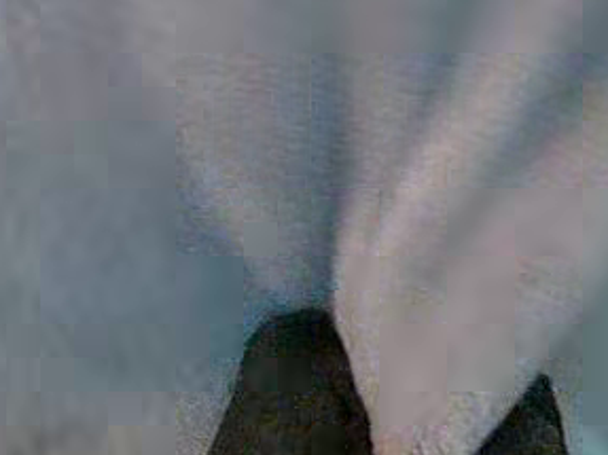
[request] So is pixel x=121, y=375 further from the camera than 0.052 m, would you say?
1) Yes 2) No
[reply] 1
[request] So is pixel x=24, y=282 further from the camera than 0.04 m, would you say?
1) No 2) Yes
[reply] 2
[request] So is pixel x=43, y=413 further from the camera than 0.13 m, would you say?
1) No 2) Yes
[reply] 1
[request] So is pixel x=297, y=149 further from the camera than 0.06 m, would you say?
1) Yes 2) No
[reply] 1
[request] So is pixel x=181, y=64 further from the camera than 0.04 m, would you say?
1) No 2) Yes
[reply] 2
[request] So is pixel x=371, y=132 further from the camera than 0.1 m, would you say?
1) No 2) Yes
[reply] 1
